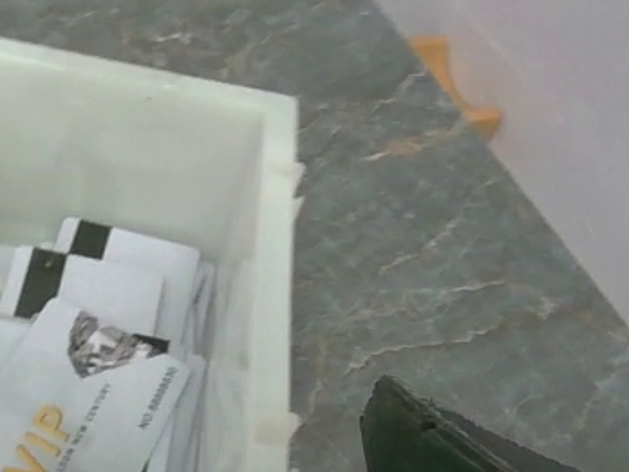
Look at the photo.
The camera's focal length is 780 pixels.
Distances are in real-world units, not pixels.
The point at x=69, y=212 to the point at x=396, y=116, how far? Approx. 186 millimeters
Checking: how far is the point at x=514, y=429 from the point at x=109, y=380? Approx. 153 millimeters
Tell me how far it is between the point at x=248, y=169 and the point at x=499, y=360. Approx. 131 millimeters
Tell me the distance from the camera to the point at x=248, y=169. Approx. 268 millimeters
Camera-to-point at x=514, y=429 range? Approx. 304 millimeters
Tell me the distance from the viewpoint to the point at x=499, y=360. Approx. 325 millimeters
